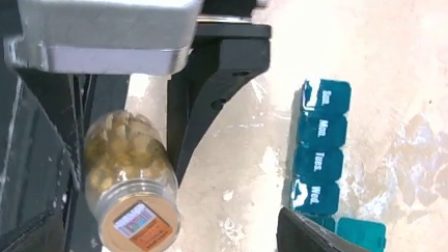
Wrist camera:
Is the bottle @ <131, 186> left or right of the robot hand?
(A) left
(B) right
(A)
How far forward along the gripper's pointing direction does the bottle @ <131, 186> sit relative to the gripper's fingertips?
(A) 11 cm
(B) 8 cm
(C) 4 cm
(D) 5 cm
(C)
